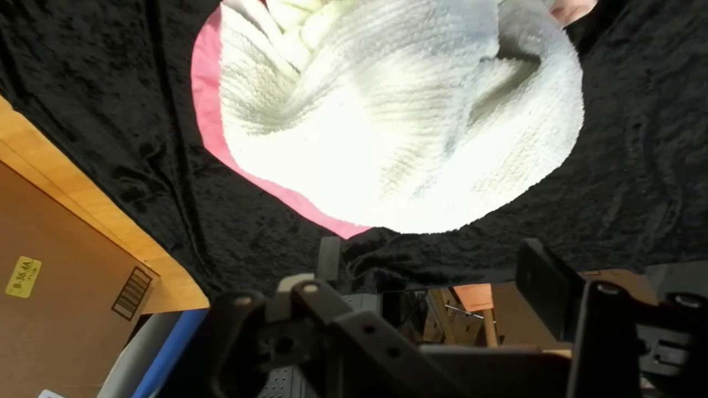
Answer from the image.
- closer one? the spot at pixel (394, 373) / the spot at pixel (196, 53)
Tell me briefly.
- Pretty sure it's the spot at pixel (394, 373).
- is the spot at pixel (461, 289) behind the spot at pixel (85, 148) depth-wise
- yes
- Depth estimate for the spot at pixel (316, 347), please. A rough figure will do. Tell me briefly.
- Roughly 10 centimetres from the viewpoint.
- Find the depth of the spot at pixel (287, 306). A rough figure will do. Tell me briefly.
- Around 11 centimetres.
- The spot at pixel (648, 127) closer than 63 centimetres to the lens?
- yes
- how far away is the spot at pixel (287, 306) from the spot at pixel (85, 148)
A rough figure will do. Tell me briefly.
- Around 48 centimetres.
- For the log: distance between the spot at pixel (394, 373) and the spot at pixel (461, 289)? A rough figure will do. Tell me briefly.
- Roughly 123 centimetres in a straight line.
